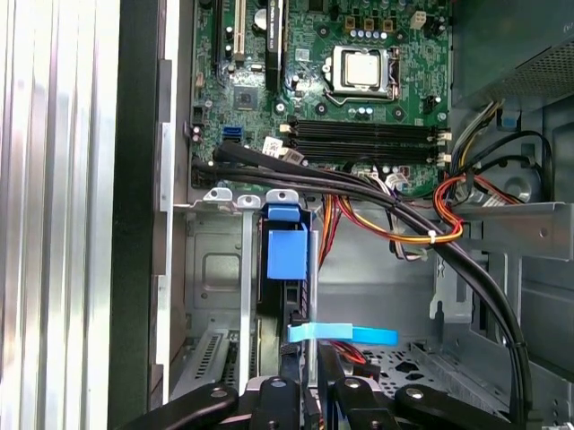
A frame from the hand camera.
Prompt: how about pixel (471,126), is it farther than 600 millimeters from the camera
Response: no

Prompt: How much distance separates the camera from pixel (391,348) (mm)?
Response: 356 millimeters

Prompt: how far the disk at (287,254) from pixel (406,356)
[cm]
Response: 21.2 centimeters

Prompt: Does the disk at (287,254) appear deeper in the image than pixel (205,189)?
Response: no

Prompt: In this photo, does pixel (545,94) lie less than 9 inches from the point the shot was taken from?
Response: no

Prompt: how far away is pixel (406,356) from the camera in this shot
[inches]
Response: 13.1 inches

